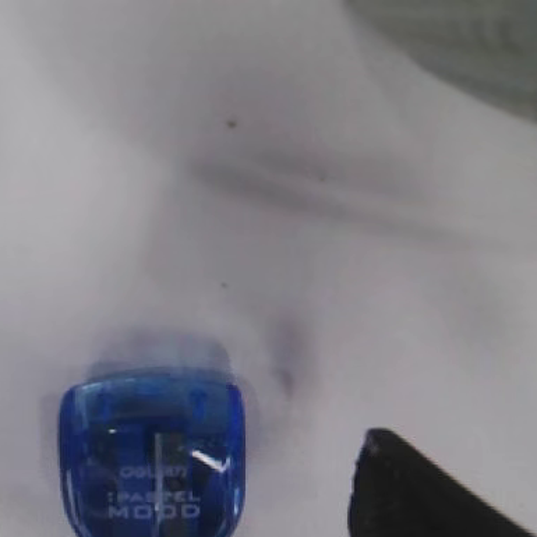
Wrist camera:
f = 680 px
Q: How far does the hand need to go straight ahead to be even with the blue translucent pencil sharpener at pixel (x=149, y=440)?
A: about 0.8 cm
